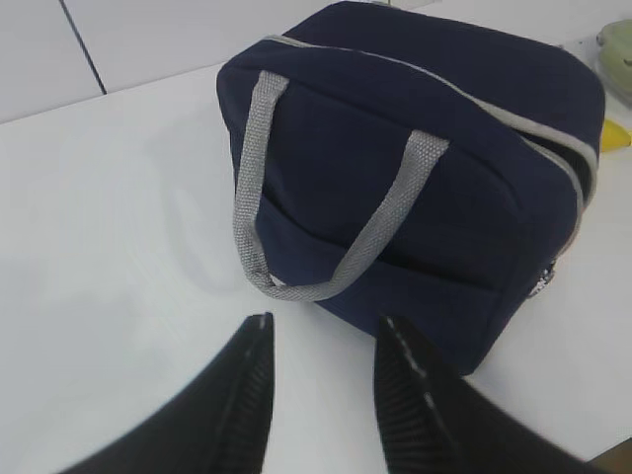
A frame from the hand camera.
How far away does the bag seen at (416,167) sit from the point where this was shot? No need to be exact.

The distance from the camera to the bag seen at (416,167) comes out to 9 inches.

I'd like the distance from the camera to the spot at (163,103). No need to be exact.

As far as I can tell, the spot at (163,103) is 22 inches from the camera.

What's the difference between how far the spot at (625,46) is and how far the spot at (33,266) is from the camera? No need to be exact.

Behind the spot at (33,266), at a greater camera distance, sits the spot at (625,46), by 6 inches.

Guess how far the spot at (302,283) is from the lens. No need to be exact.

Along the camera's viewing axis, the spot at (302,283) is 14 inches out.

